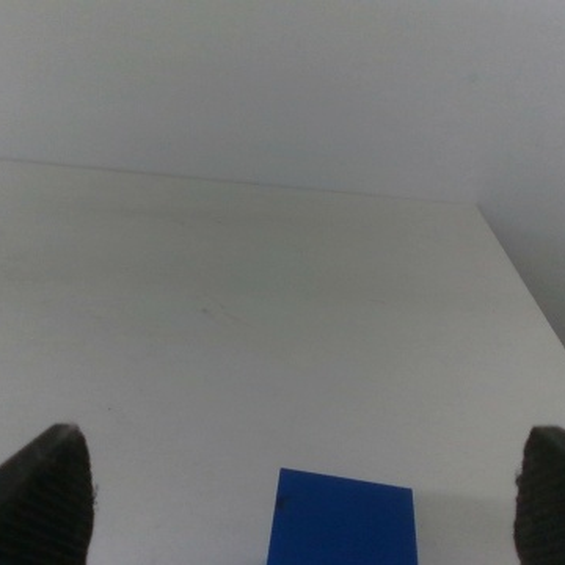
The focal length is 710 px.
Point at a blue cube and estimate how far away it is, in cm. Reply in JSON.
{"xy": [342, 524], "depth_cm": 25.0}
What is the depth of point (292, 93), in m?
0.61
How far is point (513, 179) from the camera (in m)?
0.65
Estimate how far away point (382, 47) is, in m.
0.59
